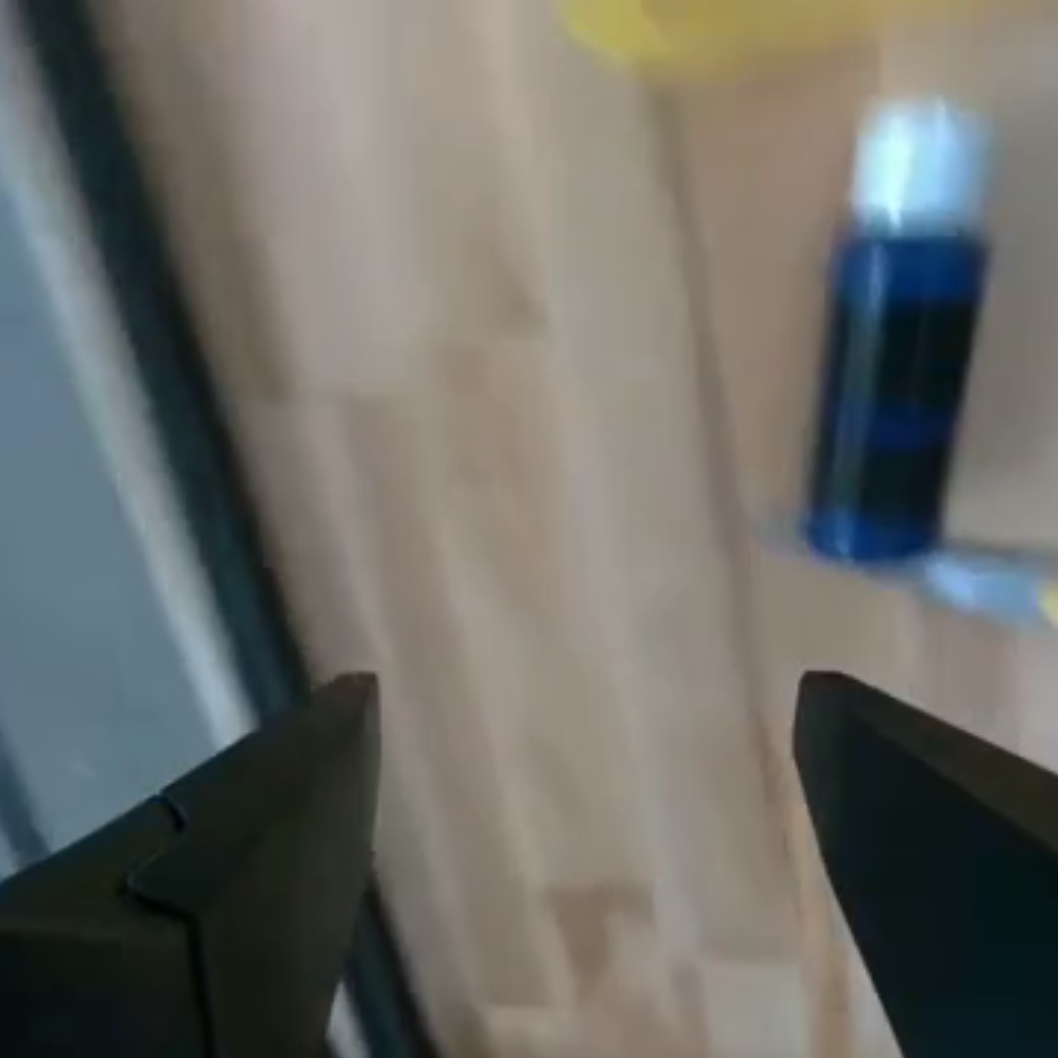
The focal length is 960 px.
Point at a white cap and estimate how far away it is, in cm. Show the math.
Position in the image: (923, 152)
Opposite edges: (855, 164), (988, 164)
Span in pixels = 988 − 855 = 133 px
Actual span ≈ 2.9 cm
Distance = focal length × actual span / span in pixels = 960 × 2.9 / 133 = 20.9 cm
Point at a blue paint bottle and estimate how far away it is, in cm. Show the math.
Position in the image: (908, 252)
Opposite edges: (866, 562), (933, 100)
Span in pixels = √((933 − 866)² + (562 − 100)²) = 467 px
Actual span ≈ 10.6 cm
Distance = focal length × actual span / span in pixels = 960 × 10.6 / 467 = 21.8 cm
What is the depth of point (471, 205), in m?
0.244
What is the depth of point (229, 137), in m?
0.250
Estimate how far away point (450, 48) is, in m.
0.230
